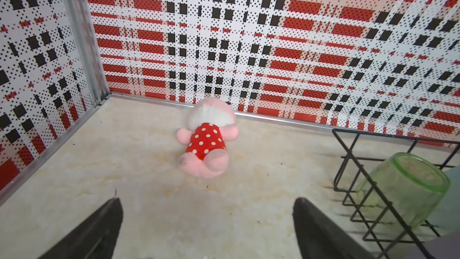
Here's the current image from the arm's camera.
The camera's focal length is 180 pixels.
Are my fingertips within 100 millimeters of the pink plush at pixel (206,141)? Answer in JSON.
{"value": false}
